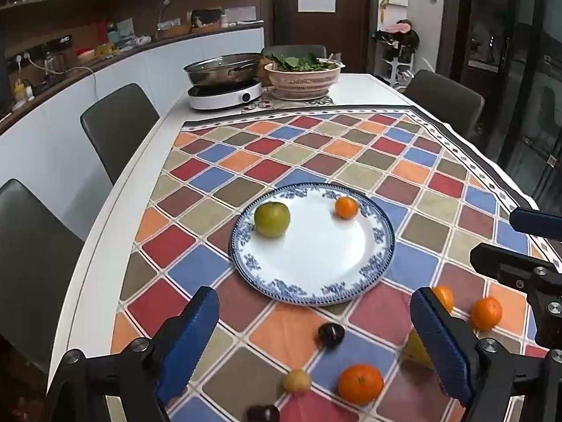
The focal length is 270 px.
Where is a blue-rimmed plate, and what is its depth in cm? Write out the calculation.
Position in the image: (328, 258)
Edges: (230, 239), (394, 248)
Size in the image = sqrt((394 - 230)^2 + (248 - 239)^2) = 164 px
Real size: about 21.5 cm
Distance = focal length * real size / size in the image = 270 * 21.5 / 164 = 35.4 cm
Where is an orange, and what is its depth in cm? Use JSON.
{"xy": [360, 383], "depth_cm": 19.9}
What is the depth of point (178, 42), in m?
1.421
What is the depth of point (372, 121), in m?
0.684
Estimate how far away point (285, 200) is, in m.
0.416
